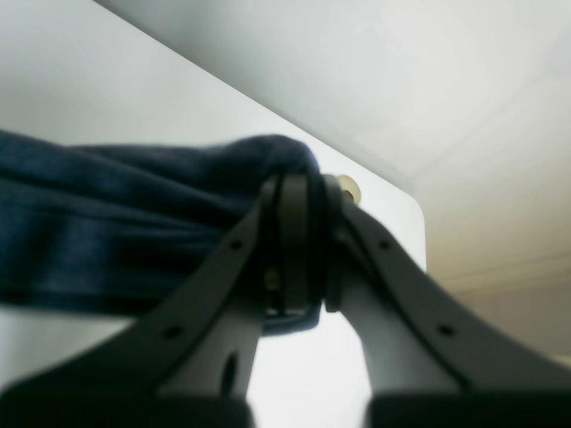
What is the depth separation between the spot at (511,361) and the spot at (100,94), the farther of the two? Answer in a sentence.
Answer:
That's about 0.386 m.
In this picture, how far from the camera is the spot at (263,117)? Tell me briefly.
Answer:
Approximately 0.562 m.
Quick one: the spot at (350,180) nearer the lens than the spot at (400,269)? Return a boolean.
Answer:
False
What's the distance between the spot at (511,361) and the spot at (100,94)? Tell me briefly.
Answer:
Roughly 0.504 m.
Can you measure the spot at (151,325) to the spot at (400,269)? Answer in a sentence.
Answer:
I'd say 0.053 m.
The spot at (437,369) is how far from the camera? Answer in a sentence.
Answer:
It's 0.051 m away.
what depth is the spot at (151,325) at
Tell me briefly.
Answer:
Estimated at 0.063 m.
